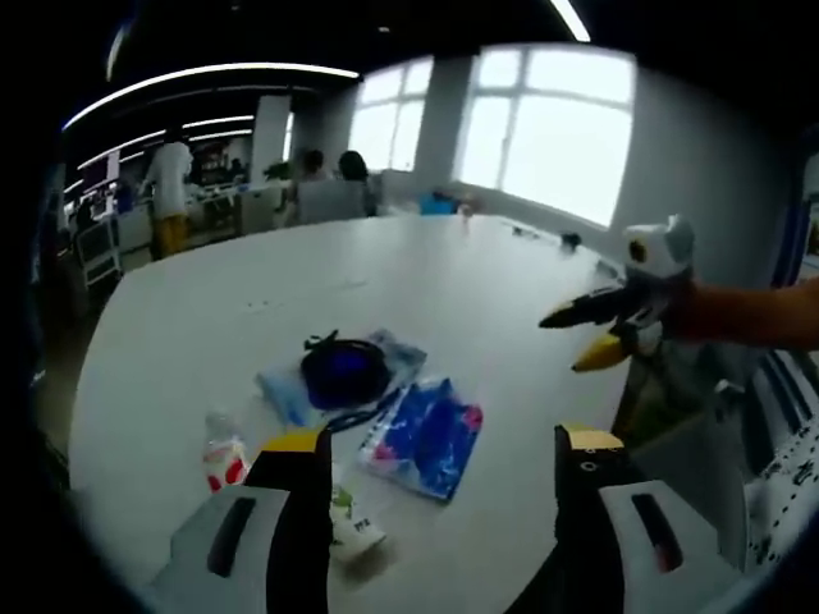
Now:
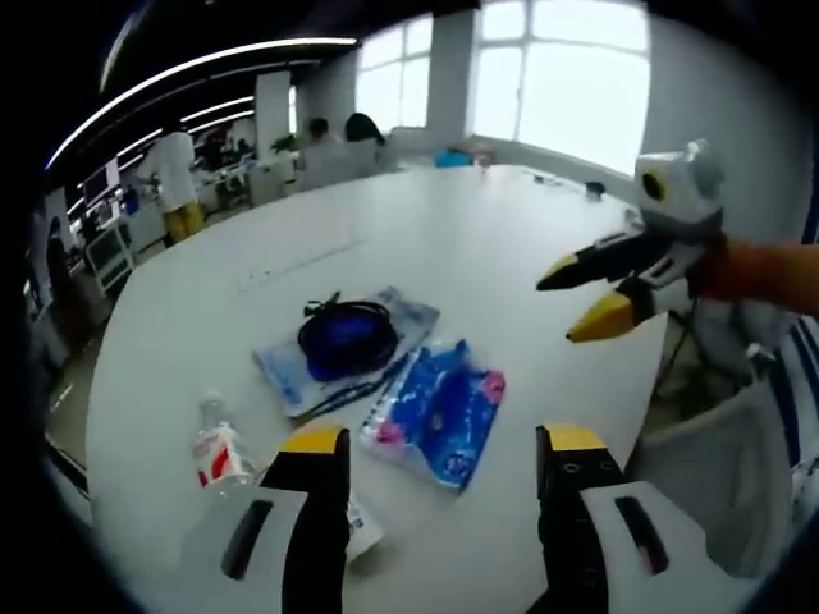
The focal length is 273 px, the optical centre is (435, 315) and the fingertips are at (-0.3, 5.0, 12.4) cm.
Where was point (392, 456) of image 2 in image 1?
[387, 471]
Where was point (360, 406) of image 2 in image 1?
[357, 430]
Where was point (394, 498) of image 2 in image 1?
[390, 506]
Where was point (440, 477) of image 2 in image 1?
[430, 490]
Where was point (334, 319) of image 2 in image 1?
[333, 354]
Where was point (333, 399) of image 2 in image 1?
[333, 424]
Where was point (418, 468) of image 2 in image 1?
[410, 482]
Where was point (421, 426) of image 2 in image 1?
[413, 448]
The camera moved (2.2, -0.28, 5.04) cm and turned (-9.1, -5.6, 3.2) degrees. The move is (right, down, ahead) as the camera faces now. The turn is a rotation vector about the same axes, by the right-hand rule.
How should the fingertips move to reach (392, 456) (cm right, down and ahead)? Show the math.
Match in image 1: (387, 471)
Lens distortion: too large to triangulate
Depth by eye ≈ 21.0 cm
Right of the camera ≈ -3.8 cm
Down from the camera ≈ 12.1 cm
Offset = (right, down, depth) − fingertips = (-3.8, 12.1, 21.0) − (-0.3, 5.0, 12.4) = (-3.5, 7.1, 8.6) cm
Between the fingers? no
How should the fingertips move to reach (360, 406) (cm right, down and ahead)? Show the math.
Match in image 1: (357, 430)
Lens distortion: small
Without the rotation = (357, 430) rotated by (9.1, 5.6, -3.2) degrees = (393, 383)
Parallax in x = 393 − 360 = 33 px
Pixels from centre = 393 − 435 = -42 px
Depth = (focal length × move right − pixels from centre × move ahead) / parallax = (273 × 2.2 − (-42) × 5.04) / 33 = (600.6 − (-211.68)) / 33 = 812.28 / 33 = 24.6 cm
Right of the camera ≈ -7.3 cm
Down from the camera ≈ 8.8 cm
Offset = (right, down, depth) − fingertips = (-7.3, 8.8, 24.6) − (-0.3, 5.0, 12.4) = (-7.0, 3.8, 12.2) cm
Between the fingers? no
